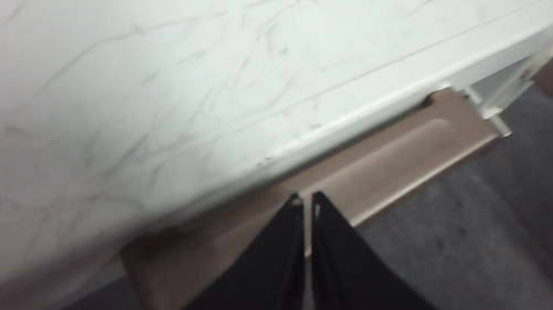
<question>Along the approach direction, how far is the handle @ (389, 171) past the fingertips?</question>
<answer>3.3 centimeters</answer>
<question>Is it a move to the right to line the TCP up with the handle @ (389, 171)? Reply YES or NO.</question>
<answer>YES</answer>
